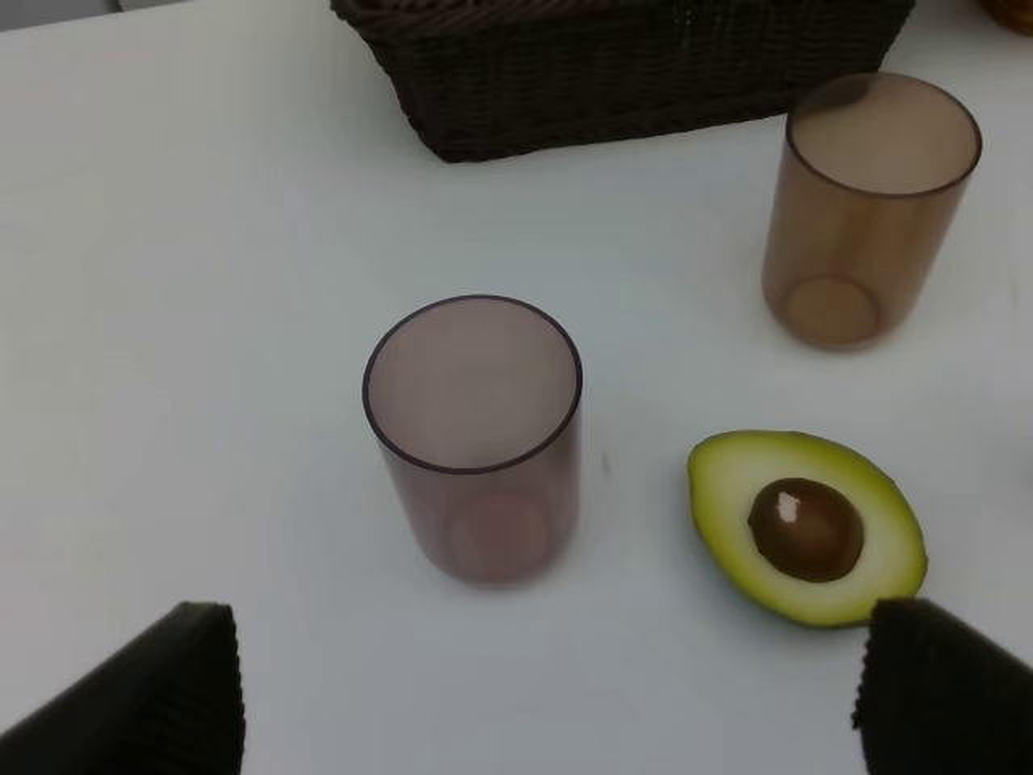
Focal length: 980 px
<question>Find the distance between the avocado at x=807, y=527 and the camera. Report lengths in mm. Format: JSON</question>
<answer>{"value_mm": 340}</answer>
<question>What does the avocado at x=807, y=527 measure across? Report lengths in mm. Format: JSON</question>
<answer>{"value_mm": 76}</answer>
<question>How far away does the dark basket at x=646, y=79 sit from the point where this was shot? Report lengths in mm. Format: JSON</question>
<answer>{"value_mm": 489}</answer>
